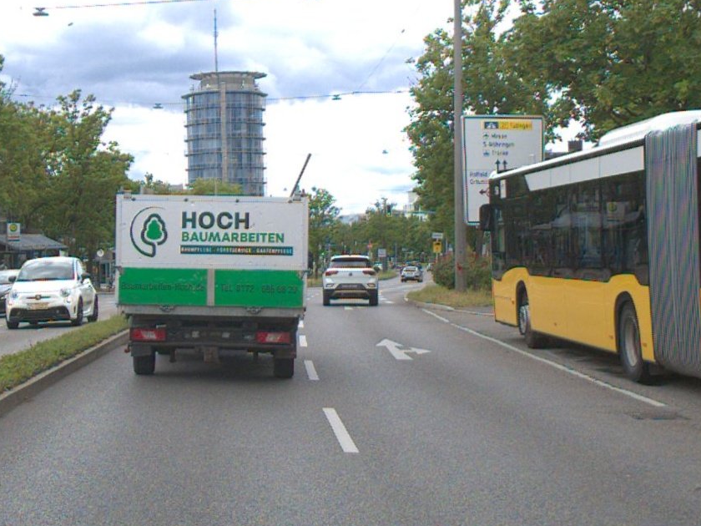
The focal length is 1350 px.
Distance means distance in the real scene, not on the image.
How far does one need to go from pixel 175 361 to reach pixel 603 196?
806 centimetres

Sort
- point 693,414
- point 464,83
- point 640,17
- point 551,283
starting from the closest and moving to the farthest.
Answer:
point 693,414
point 551,283
point 640,17
point 464,83

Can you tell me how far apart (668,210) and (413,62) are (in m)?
32.3

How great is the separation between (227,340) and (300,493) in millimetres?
6507

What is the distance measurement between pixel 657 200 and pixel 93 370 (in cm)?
709

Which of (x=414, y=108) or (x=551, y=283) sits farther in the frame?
(x=414, y=108)

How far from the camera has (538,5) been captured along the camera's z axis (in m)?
27.9

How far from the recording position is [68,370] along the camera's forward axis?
15.6 m

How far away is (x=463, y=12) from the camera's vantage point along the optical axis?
46.0m

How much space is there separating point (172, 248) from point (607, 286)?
20.5 feet

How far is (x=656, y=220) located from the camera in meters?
15.9

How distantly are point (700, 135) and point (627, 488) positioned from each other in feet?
19.9

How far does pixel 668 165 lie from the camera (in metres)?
15.5

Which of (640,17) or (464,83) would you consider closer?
(640,17)

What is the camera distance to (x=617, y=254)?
20002mm

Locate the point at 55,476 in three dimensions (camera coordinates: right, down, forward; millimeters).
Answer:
(-1994, 1377, 8988)

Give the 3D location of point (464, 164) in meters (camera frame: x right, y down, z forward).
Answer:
(3.18, -2.68, 38.81)

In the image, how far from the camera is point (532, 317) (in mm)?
22635

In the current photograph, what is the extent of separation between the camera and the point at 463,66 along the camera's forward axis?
45.6 metres

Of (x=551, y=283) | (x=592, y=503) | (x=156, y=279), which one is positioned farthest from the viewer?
(x=551, y=283)

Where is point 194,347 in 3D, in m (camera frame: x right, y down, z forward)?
(-1.76, 0.91, 15.10)

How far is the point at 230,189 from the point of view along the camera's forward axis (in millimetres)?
14646
